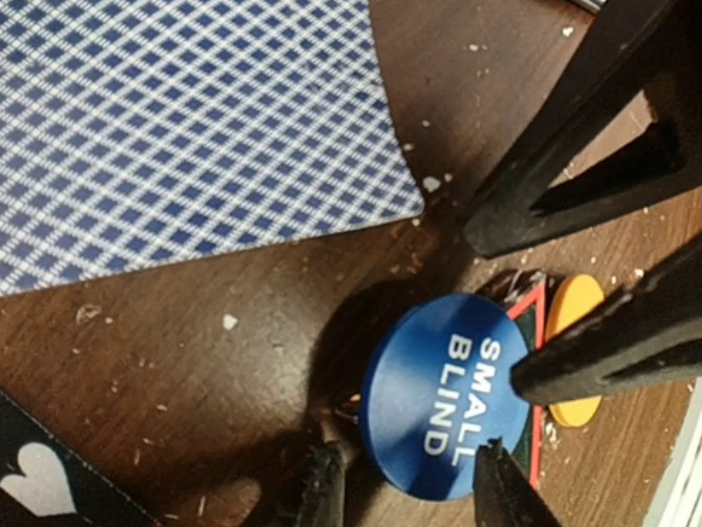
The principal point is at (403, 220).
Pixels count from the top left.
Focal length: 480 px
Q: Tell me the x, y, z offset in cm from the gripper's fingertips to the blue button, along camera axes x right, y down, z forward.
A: (0.7, -1.4, 0.5)
